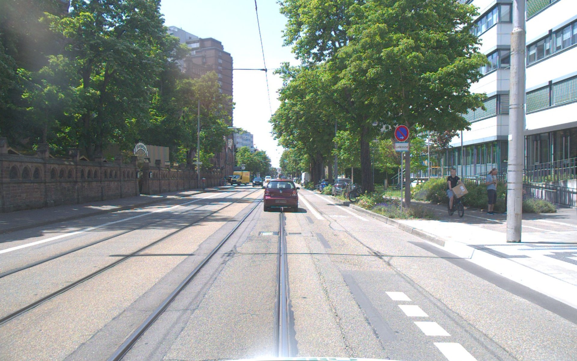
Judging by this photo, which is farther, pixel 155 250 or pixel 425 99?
pixel 425 99

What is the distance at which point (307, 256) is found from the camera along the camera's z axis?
954cm

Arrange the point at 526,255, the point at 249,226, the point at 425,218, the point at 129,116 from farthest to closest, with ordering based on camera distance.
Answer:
the point at 129,116, the point at 425,218, the point at 249,226, the point at 526,255

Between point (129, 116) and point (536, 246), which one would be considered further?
point (129, 116)

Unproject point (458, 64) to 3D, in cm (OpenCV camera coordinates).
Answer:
(603, -394, 1776)

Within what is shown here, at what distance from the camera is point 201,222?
661 inches

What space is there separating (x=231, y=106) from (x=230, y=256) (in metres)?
62.8

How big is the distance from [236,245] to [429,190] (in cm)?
2106

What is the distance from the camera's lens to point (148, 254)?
383 inches

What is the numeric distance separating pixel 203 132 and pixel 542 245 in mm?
60005

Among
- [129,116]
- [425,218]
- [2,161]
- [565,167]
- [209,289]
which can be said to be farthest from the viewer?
[129,116]

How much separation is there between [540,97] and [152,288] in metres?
31.8

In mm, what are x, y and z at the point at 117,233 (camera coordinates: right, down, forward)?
(-4910, 1489, 13531)

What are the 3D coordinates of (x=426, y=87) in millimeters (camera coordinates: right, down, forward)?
(5013, -3244, 18262)

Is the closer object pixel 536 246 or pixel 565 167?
pixel 536 246

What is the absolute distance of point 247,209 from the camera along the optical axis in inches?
918

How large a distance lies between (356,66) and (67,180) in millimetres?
16108

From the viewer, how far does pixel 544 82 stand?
3130 centimetres

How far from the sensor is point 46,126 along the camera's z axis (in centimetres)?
2789

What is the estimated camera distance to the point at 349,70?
19046 millimetres

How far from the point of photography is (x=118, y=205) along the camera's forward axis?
26.9 metres

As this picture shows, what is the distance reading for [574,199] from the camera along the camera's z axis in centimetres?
2123

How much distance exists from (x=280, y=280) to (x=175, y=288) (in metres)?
1.51
